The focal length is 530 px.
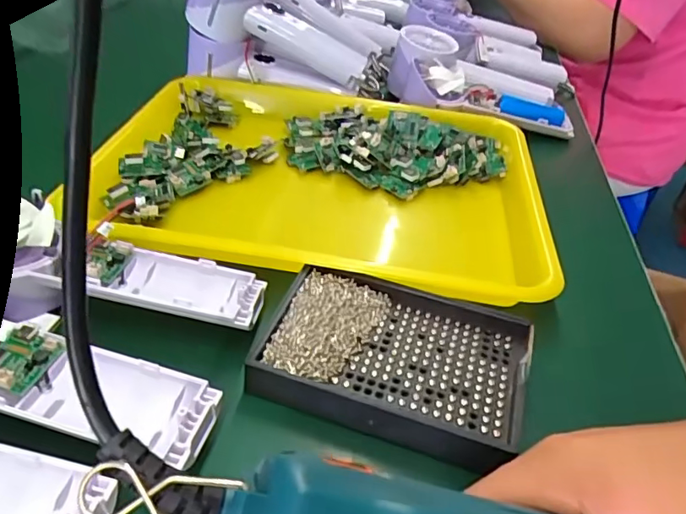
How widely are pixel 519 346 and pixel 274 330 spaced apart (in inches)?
5.43

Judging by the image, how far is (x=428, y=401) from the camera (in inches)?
10.51

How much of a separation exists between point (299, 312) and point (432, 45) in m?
0.356

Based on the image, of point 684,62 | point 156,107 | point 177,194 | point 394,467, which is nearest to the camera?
point 394,467

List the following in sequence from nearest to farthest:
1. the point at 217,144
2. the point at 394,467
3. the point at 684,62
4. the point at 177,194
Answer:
the point at 394,467 < the point at 177,194 < the point at 217,144 < the point at 684,62

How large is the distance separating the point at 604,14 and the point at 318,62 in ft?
1.560

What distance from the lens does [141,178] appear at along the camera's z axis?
384mm

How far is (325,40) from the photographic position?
0.493 metres

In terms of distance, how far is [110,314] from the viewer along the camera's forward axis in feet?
0.942

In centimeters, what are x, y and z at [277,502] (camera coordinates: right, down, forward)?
(-1.7, 6.3, 13.6)

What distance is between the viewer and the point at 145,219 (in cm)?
35.5

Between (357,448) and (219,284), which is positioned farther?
(219,284)

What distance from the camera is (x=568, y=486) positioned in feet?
0.585

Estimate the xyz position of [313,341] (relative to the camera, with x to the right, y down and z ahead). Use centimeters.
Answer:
(-1.6, 4.5, 28.2)

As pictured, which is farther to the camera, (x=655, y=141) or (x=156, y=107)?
(x=655, y=141)

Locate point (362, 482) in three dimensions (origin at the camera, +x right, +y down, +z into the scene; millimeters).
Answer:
(5, 60, 142)

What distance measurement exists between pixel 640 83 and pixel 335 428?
2.620 ft

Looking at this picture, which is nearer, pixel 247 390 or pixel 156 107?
pixel 247 390

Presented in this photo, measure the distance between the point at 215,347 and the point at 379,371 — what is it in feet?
0.295

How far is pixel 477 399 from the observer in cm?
26.9

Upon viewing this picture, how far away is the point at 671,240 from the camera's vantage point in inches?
63.21

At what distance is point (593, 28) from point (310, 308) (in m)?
0.681

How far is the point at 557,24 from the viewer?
73.5cm
